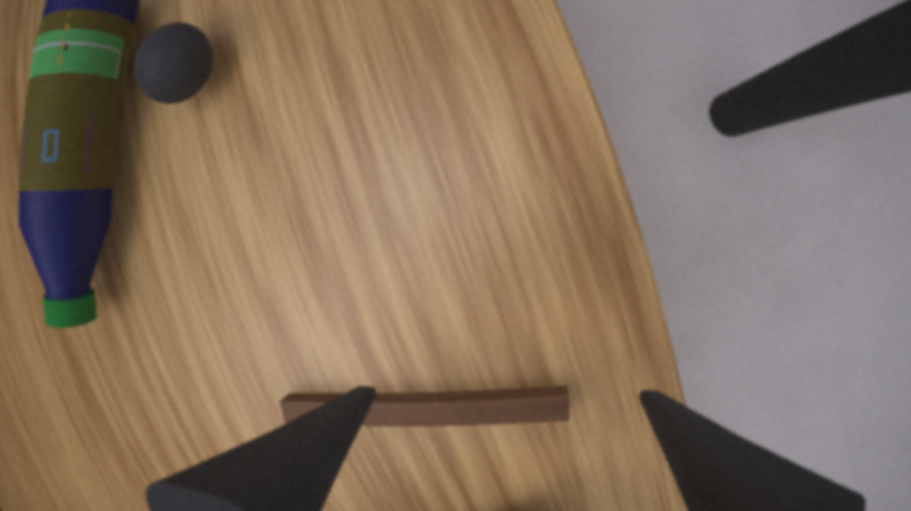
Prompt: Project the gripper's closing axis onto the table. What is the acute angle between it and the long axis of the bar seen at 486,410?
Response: 6°

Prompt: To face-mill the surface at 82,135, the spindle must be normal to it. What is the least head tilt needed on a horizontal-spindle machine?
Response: 16°

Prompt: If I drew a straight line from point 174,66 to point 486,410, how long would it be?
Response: 17.5 cm

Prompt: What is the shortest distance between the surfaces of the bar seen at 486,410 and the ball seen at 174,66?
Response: 12.9 cm

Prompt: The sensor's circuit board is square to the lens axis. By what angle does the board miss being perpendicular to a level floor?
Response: 78°

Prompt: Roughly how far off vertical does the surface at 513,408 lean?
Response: 90°

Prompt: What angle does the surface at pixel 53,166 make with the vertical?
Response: 46°

